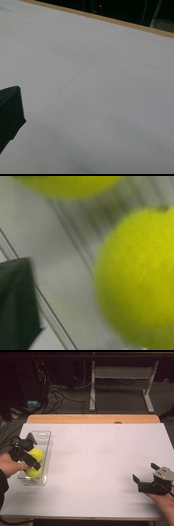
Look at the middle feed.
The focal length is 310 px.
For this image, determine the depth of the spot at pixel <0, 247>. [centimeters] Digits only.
19.7

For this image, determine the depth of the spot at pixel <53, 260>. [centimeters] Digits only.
19.1

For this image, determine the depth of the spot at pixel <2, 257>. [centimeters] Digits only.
19.8

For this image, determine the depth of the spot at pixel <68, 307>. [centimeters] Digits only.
19.4

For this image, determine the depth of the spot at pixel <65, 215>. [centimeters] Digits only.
18.6

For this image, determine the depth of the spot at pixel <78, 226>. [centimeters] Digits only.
18.5

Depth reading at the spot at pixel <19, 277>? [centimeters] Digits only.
9.3

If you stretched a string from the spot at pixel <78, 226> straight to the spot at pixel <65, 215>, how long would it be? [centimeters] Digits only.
0.9

